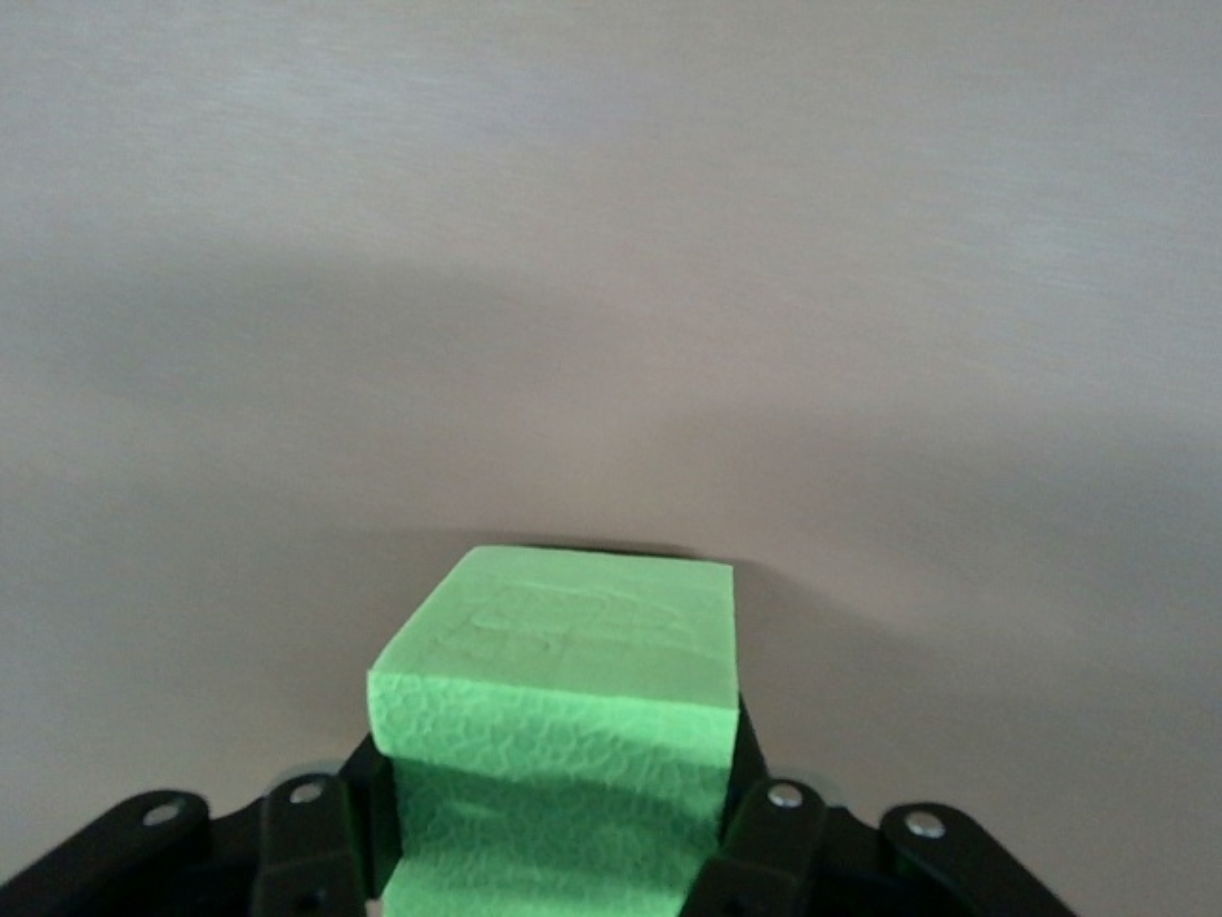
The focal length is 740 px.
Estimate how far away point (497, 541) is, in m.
0.19
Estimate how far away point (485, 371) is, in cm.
18.0
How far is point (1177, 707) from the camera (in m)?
0.18
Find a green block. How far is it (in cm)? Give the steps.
Pixel: (554, 698)
Endpoints: (373, 731), (734, 731)
Size in pixels = 734 − 373 = 361 px
Actual size ≈ 5.9 cm
Distance = focal length × actual size / size in pixels = 740 × 5.9 / 361 = 12.1 cm
